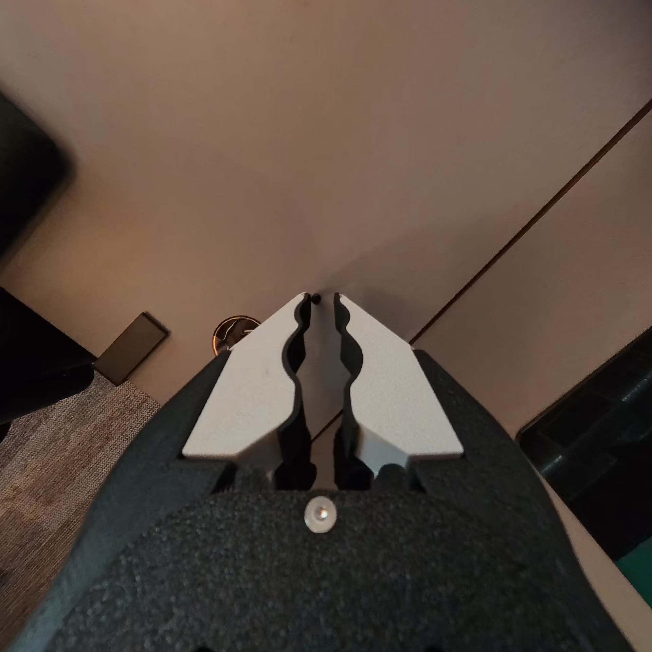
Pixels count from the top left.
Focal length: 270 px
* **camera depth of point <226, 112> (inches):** 6
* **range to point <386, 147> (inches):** 6
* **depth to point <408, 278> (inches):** 7
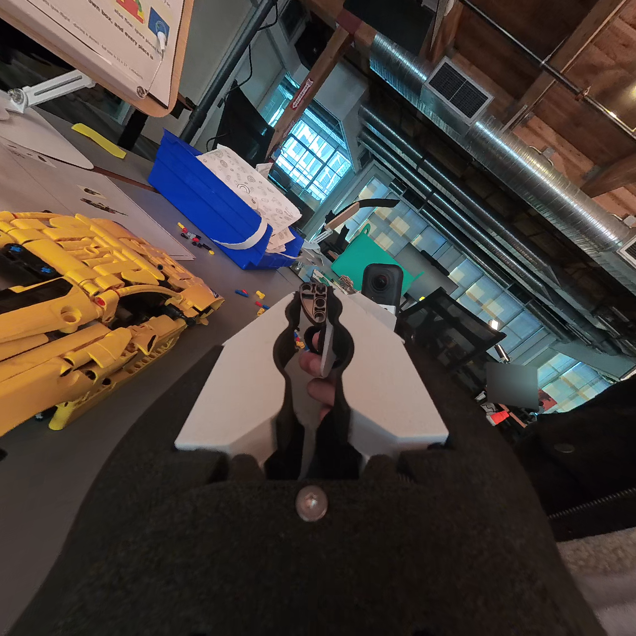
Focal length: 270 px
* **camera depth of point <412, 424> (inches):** 3
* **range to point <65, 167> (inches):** 14
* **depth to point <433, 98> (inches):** 115
